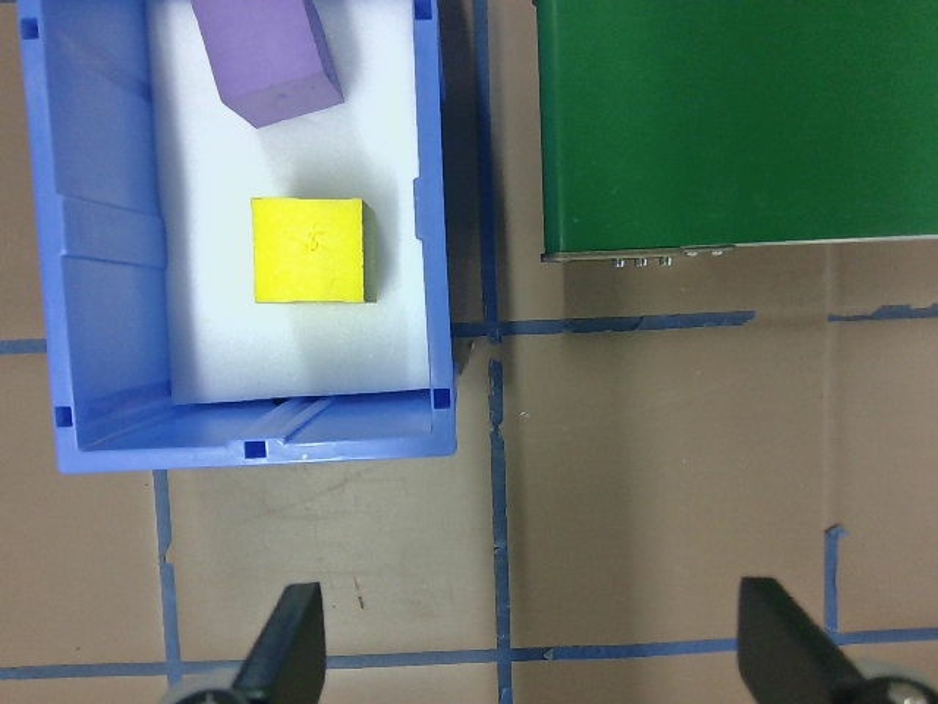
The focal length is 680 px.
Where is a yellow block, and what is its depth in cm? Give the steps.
Pixel: (308, 241)
Edges: (255, 250), (362, 250)
Apparent size = 362 - 255 = 107 px
Actual size ≈ 6.1 cm
Distance from the camera = focal length × actual size / apparent size = 680 × 6.1 / 107 = 38.8 cm
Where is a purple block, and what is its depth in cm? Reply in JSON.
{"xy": [266, 44], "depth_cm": 37.6}
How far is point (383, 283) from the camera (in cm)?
44.4
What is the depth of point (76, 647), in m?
0.498
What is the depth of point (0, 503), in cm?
49.0
